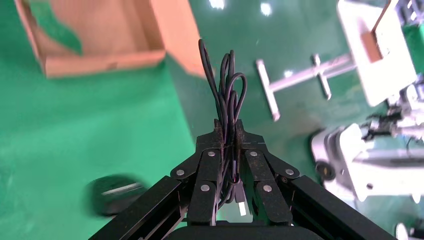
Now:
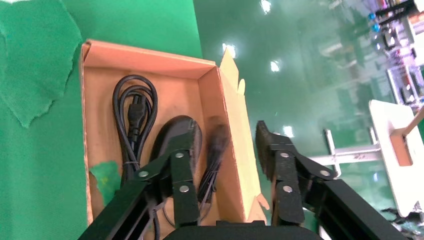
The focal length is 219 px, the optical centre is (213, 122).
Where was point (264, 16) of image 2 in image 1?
out of view
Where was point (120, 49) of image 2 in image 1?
out of view
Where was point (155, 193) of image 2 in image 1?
on the gripper
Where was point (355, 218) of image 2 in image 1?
on the gripper
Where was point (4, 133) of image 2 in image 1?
out of view
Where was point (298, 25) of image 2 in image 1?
out of view
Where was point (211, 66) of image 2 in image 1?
out of view
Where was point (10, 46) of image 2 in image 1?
out of view
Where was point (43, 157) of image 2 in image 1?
out of view
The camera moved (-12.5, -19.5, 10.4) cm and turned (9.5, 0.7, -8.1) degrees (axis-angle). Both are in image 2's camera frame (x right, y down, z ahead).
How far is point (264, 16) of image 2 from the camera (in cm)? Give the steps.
In image 1: out of view, so can't triangulate
Depth ≈ 186.5 cm
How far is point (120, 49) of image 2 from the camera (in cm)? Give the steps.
In image 1: out of view, so can't triangulate
Depth ≈ 25.2 cm
